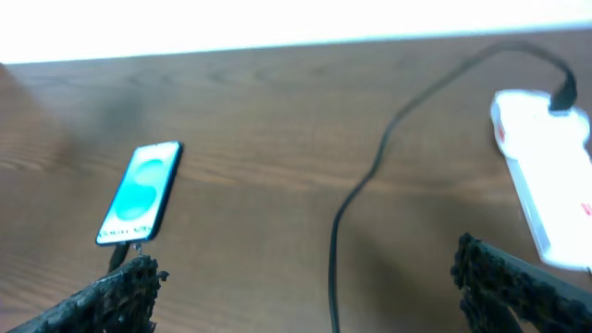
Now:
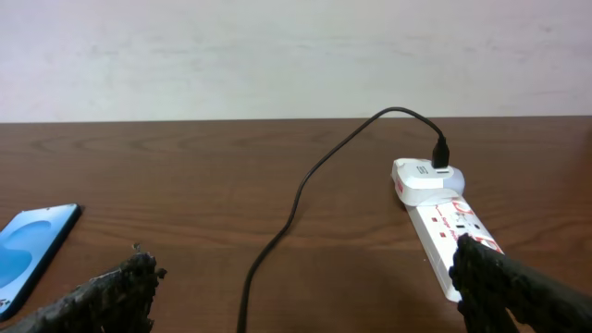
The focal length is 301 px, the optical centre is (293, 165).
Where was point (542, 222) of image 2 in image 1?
out of view
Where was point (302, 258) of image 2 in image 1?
[388, 204]
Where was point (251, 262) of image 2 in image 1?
[337, 205]
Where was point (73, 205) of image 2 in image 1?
[175, 143]
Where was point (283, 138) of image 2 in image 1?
[364, 65]
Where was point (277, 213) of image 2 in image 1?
[360, 155]
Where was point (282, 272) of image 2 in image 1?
[368, 217]
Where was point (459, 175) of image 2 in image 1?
[583, 120]
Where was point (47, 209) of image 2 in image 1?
[156, 145]
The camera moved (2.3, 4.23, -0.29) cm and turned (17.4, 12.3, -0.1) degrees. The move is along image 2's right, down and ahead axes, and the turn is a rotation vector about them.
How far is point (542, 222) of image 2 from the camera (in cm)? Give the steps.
Same point in image 1: out of view, so can't triangulate
Depth by eye ≈ 34.3 cm
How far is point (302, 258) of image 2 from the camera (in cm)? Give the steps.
Same point in image 1: (388, 204)
Lens distortion: small
Corrected for the turn = (388, 204) rotated by (-17.4, -12.3, 0.1) degrees = (325, 300)
Parallax in y = 300 − 258 = 42 px
Pixels from centre = 300 − 165 = 135 px
Depth = (focal length × move down − pixels from centre × move ahead) ÷ parallax = (301 × 4.23 − 135 × (-0.29)) ÷ 42 = (1273.23 − (-39.15)) ÷ 42 = 1312.38 ÷ 42 = 31.2 cm
